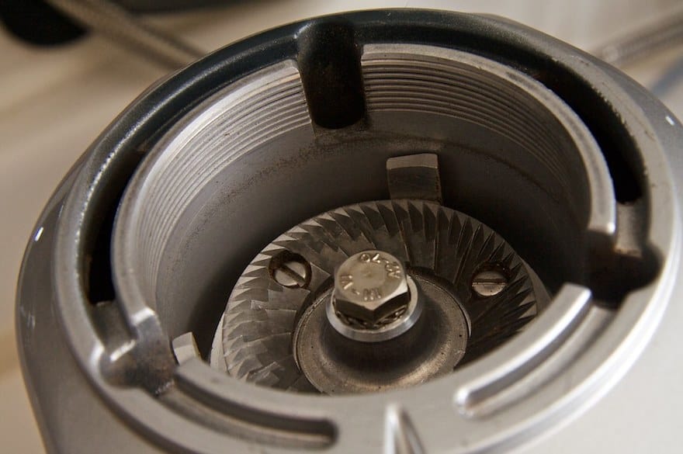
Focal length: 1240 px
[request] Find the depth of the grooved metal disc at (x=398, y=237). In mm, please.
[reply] Approx. 253 millimetres
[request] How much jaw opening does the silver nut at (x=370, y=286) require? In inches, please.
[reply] Approx. 0.5 inches
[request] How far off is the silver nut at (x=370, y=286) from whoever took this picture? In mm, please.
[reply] Approx. 224 millimetres
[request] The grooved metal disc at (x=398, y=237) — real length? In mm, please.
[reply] Approx. 59 millimetres
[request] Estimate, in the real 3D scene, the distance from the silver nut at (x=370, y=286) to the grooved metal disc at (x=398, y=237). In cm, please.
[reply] Approx. 3.1 centimetres
